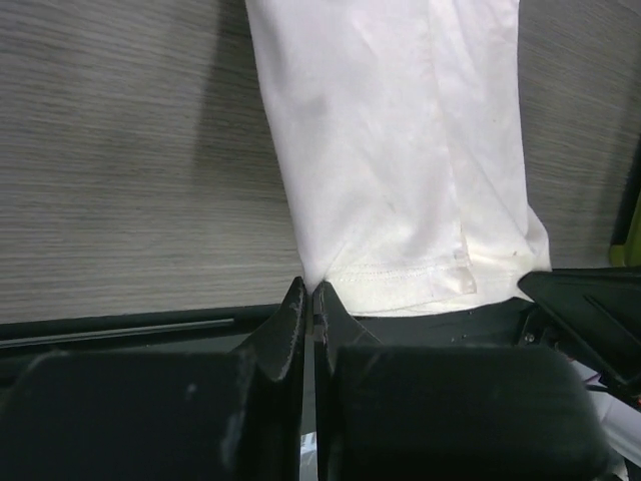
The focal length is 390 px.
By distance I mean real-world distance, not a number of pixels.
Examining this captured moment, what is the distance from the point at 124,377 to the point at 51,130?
19.2 cm

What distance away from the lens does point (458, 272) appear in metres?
0.20

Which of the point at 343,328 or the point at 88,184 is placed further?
the point at 88,184

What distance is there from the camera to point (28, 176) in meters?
0.18

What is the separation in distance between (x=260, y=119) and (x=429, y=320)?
0.23 meters

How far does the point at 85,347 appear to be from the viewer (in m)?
0.22

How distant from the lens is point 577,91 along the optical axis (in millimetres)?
362

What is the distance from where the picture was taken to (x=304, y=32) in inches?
6.47

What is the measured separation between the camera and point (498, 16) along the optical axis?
0.880 feet

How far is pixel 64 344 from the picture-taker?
21.3cm

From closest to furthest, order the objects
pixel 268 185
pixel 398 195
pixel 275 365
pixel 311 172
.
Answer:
1. pixel 275 365
2. pixel 311 172
3. pixel 398 195
4. pixel 268 185

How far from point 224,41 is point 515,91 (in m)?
0.20

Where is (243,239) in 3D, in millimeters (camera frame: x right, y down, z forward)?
(-48, -2, 245)

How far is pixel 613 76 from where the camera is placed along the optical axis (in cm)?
38.2

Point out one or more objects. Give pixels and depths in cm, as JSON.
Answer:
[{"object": "shirt", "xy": [401, 150], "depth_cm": 18.8}]

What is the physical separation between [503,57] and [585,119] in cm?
17.3

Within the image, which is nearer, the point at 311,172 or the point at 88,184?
the point at 311,172

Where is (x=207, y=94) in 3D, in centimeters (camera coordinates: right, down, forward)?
(-6.0, -7.8, 20.7)
